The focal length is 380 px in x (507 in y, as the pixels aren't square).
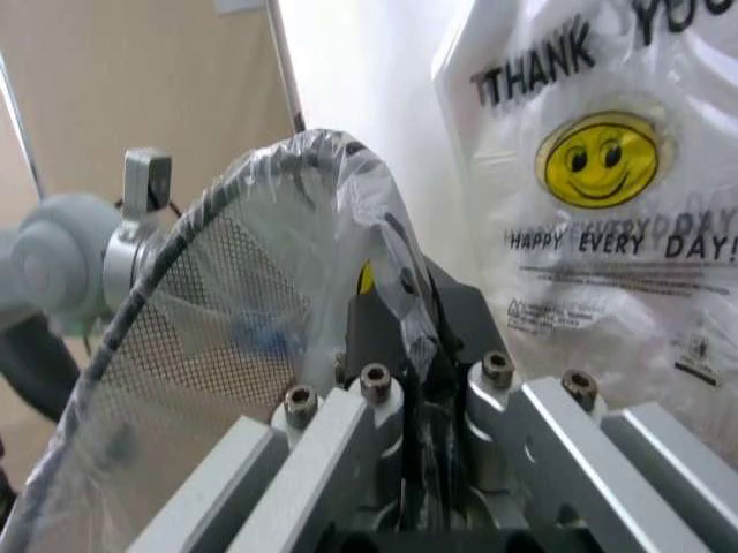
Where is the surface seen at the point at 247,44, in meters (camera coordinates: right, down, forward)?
(-0.729, -1.079, 2.265)

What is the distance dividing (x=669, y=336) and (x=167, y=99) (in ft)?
7.792

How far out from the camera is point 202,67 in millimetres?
2144

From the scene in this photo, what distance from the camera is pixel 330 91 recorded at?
0.851 metres

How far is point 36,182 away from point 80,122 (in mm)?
304

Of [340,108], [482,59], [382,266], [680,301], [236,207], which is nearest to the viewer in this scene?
[382,266]

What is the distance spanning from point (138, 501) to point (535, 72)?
1.434ft

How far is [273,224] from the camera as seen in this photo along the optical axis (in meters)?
0.183

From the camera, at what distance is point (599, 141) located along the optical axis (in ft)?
1.138

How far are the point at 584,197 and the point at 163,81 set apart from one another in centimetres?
229.2

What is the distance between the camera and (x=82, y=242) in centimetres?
33.8

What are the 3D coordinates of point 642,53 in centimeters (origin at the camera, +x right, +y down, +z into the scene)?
(22.4, -13.8, 30.1)

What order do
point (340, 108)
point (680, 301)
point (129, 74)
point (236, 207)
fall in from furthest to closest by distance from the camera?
point (129, 74), point (340, 108), point (680, 301), point (236, 207)

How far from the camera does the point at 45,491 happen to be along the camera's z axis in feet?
0.587

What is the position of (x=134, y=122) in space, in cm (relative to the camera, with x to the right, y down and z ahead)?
(-126.9, -64.5, 201.8)

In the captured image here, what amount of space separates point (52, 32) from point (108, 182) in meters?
0.575

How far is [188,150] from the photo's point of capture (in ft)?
7.089

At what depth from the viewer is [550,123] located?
1.276 feet

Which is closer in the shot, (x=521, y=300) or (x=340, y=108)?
(x=521, y=300)

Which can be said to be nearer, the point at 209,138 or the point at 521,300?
the point at 521,300

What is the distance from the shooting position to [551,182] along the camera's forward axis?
15.71 inches

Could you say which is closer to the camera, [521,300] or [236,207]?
[236,207]

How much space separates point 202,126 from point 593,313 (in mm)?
2279
